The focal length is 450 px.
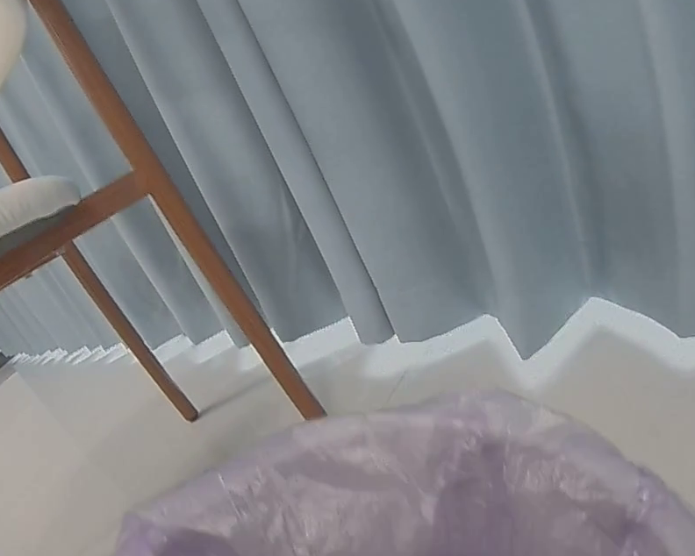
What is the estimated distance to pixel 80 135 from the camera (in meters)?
0.84

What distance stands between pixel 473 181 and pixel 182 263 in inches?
27.18

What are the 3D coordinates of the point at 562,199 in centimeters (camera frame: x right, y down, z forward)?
(25.0, -9.7, 50.3)

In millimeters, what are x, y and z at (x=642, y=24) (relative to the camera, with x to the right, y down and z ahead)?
(240, -219, 318)

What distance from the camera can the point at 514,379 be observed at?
1.742 feet

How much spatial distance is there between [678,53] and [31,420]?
1723 millimetres

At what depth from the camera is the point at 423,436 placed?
0.17m

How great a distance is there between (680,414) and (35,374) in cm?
225.0

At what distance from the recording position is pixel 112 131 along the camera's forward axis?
0.42 metres

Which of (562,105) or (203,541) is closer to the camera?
(203,541)

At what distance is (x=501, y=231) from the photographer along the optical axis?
1.514 ft

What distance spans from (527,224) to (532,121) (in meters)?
0.11

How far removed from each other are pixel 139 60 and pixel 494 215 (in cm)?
55.8

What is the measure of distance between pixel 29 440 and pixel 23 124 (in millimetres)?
860

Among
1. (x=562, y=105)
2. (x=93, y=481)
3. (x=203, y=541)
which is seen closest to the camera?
(x=203, y=541)

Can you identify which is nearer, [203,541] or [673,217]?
[203,541]

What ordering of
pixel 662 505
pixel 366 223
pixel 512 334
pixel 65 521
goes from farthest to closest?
pixel 65 521 → pixel 366 223 → pixel 512 334 → pixel 662 505

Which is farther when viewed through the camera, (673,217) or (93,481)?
(93,481)

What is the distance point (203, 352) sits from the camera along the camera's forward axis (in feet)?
3.47

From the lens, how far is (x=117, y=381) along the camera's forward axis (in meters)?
1.18

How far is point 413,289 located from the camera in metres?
0.61

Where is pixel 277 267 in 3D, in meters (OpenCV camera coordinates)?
(-0.116, -0.018, 0.755)

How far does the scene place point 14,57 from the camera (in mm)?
462
